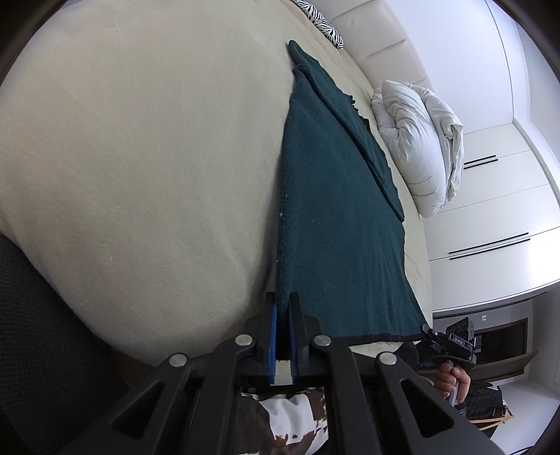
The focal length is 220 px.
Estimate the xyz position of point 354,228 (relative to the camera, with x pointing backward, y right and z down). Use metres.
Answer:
(-0.250, 0.090, -0.017)

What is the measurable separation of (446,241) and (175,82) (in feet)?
7.30

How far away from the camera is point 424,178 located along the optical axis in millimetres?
755

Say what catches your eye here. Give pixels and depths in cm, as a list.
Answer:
- cream bed (139,139): 8.4 cm

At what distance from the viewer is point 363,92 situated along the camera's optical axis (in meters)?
0.86

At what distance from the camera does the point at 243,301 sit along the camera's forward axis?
0.12 metres

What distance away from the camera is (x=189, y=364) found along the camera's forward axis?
62mm

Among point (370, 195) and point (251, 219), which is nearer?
point (251, 219)

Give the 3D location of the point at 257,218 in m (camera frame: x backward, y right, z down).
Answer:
(-0.137, -0.015, -0.016)

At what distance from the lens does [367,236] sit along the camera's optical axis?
27.8cm

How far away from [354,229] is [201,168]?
0.20m

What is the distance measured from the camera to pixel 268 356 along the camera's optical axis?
7.3 cm

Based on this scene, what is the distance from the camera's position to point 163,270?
0.09 metres

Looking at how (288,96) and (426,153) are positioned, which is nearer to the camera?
(288,96)

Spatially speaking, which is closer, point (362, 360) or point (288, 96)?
point (362, 360)

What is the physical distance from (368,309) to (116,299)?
253 millimetres

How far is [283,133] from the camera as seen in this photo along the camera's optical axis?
18.2 centimetres

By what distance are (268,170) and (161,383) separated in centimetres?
14.8
